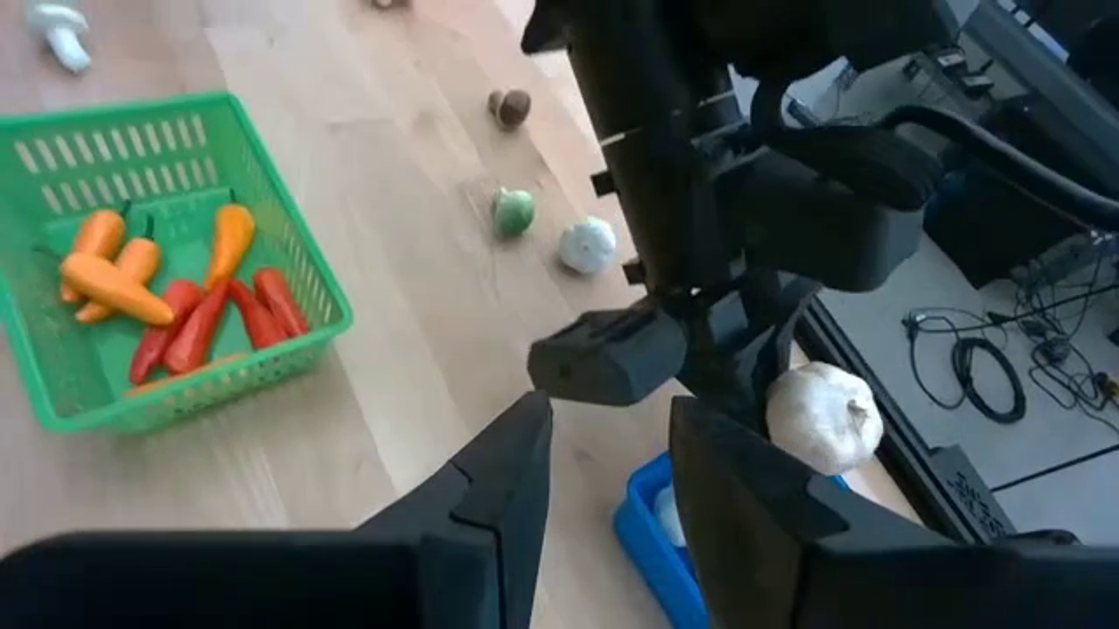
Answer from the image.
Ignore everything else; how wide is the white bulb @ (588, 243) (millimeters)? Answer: 35
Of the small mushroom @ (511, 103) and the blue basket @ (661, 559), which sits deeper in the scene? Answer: small mushroom
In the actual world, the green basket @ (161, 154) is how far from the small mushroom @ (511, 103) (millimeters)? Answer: 219
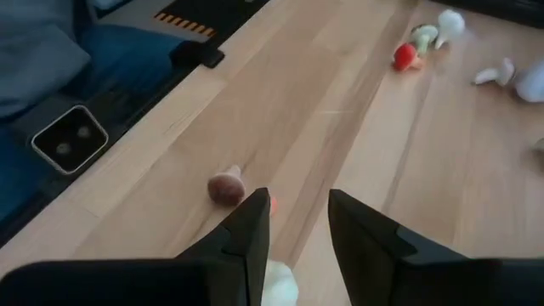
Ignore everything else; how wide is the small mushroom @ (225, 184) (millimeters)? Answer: 25
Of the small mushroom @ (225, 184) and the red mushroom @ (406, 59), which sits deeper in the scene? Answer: red mushroom
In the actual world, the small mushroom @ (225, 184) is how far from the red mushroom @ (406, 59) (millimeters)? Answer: 231
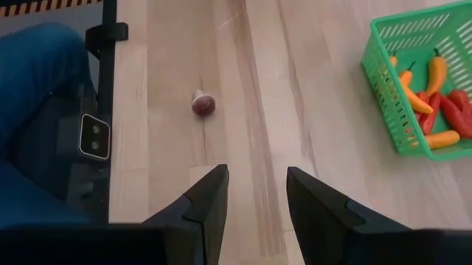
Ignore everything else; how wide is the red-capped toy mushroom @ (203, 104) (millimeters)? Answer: 27
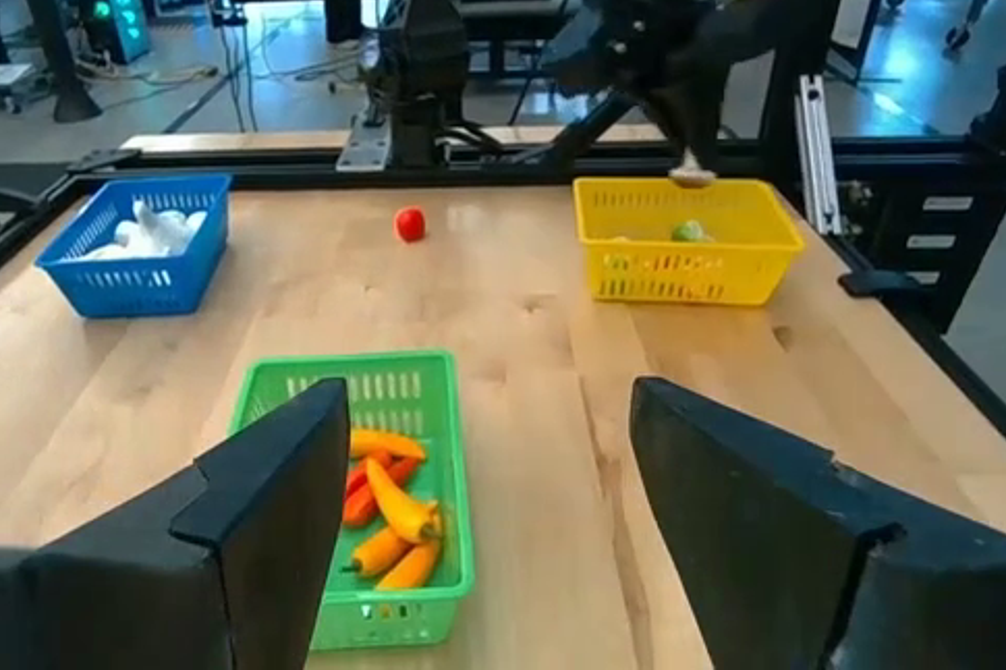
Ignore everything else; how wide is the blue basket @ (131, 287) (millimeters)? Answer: 134
